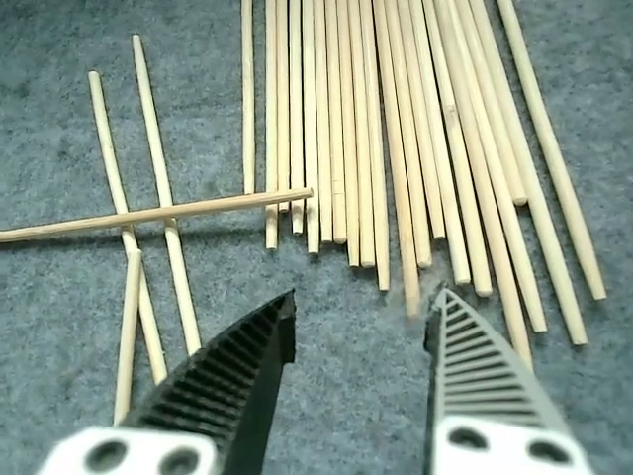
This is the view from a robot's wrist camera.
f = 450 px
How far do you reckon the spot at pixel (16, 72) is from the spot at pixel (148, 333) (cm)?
About 18 centimetres.
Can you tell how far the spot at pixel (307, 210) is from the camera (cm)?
About 19 centimetres.
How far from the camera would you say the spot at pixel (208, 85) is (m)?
About 0.23 metres.
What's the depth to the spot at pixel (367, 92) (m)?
About 0.20 metres.
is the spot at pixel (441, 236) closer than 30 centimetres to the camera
Yes.
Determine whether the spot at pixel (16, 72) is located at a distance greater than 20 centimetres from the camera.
Yes.
